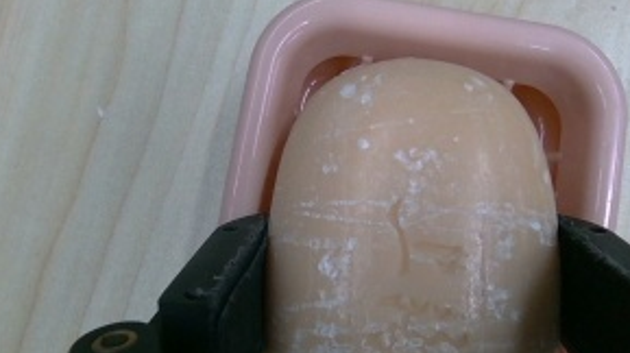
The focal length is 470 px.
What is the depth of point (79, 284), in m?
0.13
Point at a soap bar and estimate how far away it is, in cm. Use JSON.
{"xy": [413, 262], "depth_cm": 7.5}
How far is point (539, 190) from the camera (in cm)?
8.4
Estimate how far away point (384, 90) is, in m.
0.08
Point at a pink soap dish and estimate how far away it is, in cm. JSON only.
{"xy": [338, 29], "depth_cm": 10.8}
